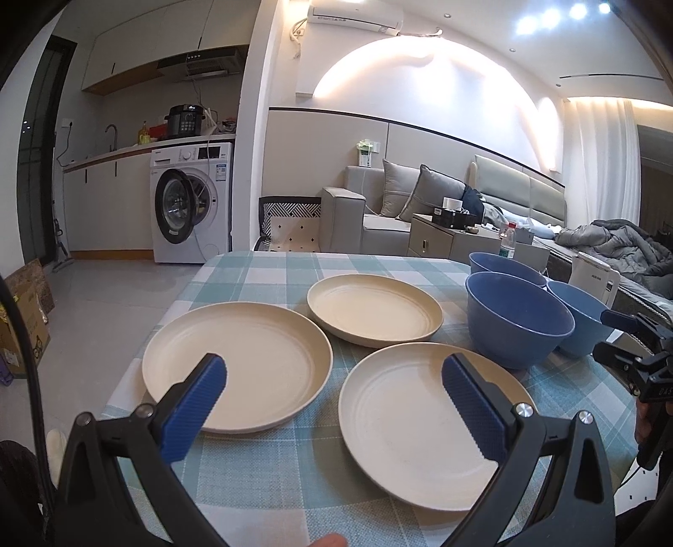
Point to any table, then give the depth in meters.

(295, 471), 0.153 m

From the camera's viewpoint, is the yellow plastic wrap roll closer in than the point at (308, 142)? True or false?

No yellow plastic wrap roll in view, so I can't say.

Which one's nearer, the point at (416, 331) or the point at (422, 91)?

The point at (416, 331)

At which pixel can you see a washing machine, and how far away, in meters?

(192, 202), 1.272 m

